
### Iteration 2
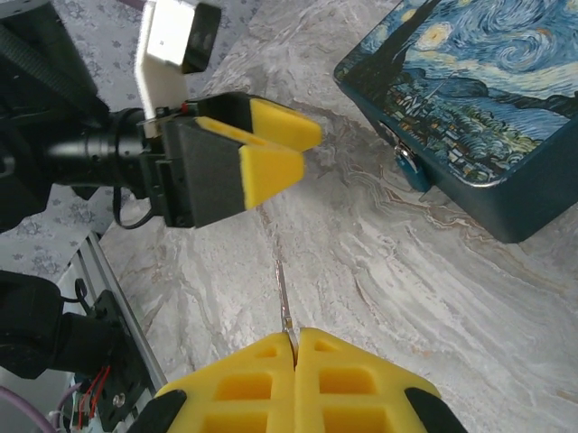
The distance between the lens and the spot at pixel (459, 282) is 22.4cm.
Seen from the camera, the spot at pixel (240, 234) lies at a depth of 38.4cm.

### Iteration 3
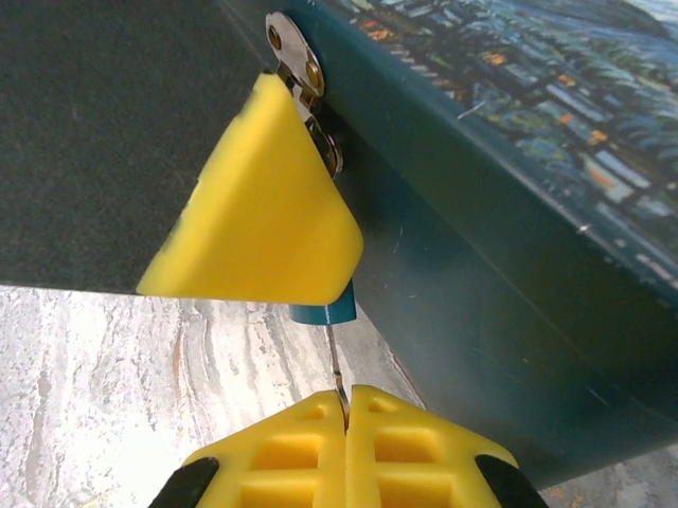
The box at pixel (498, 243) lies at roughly 5.9cm from the camera.

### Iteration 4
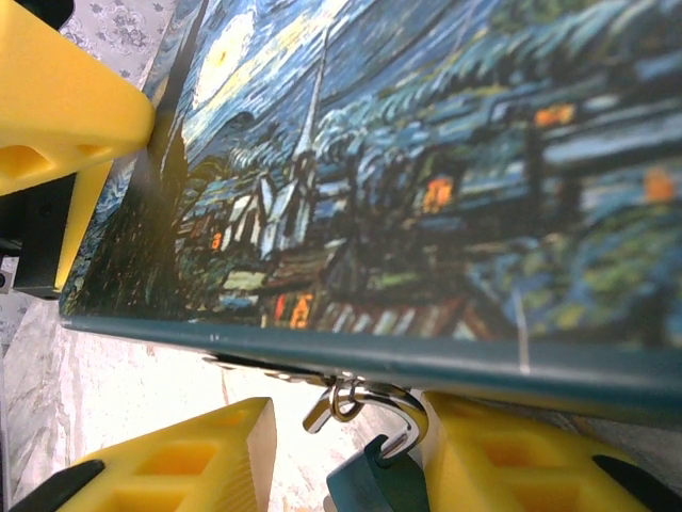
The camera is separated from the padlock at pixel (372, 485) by 9.5cm.
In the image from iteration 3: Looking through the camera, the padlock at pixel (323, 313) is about 8.7cm away.
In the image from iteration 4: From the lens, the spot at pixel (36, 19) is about 9.3cm away.
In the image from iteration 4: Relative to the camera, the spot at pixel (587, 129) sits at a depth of 2.8cm.
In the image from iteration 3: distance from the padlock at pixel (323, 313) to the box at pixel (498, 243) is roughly 4.1cm
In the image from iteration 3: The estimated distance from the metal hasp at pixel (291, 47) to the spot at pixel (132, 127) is 4.2cm.
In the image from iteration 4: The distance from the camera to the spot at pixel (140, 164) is 10.2cm.
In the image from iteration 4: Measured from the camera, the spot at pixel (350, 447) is 12.2cm away.
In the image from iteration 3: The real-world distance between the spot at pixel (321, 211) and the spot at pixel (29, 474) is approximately 15.7cm.
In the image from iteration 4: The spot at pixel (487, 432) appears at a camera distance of 7.2cm.
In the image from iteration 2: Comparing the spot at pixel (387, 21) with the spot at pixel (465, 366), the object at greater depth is the spot at pixel (387, 21).
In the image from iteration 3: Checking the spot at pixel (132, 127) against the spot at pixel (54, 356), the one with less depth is the spot at pixel (132, 127).
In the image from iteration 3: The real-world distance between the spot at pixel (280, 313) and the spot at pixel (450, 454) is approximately 10.3cm.
